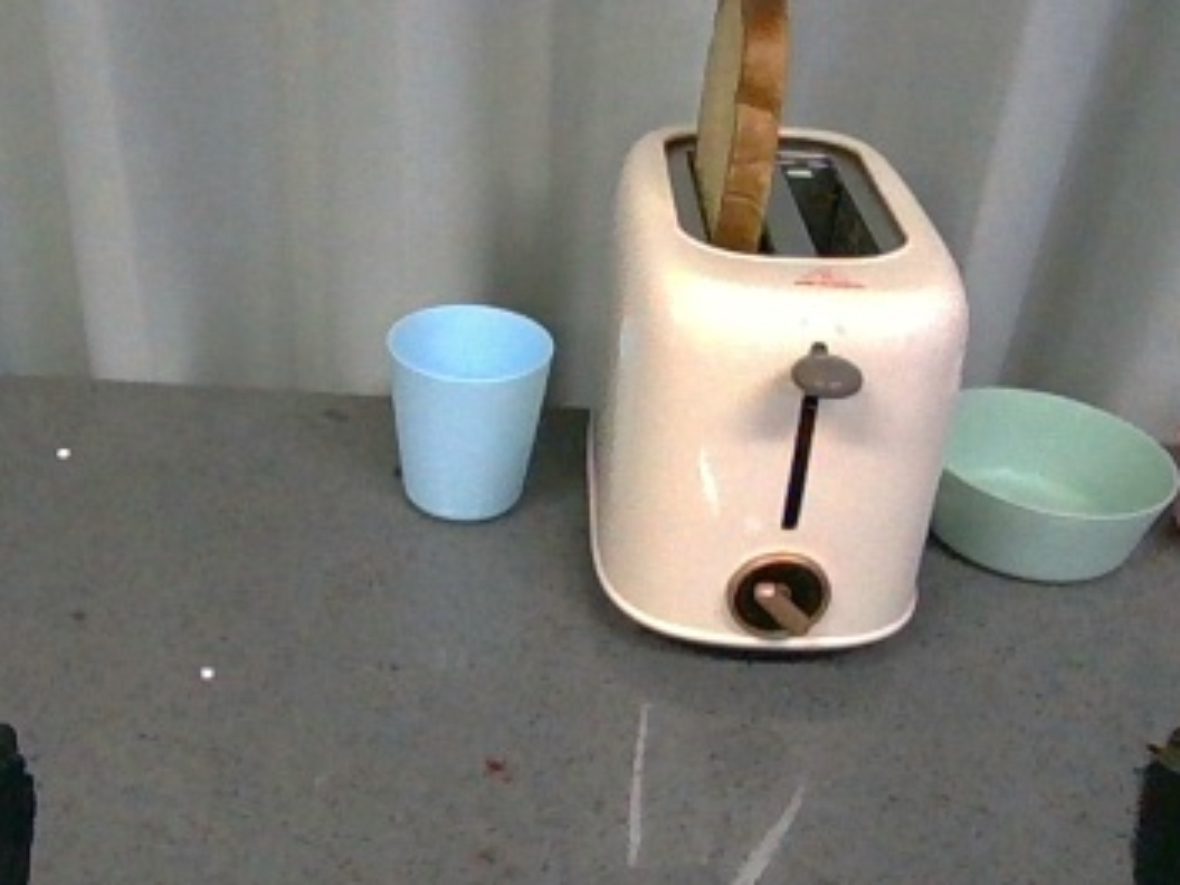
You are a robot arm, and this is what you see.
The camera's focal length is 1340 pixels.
is the toaster at column 782, row 377 too wide for a gripper opening of 65 millimetres? (Y/N)
Answer:
Y.
Which side of the image should the toaster at column 782, row 377 move toward to become horizontally centred?
Answer:
left
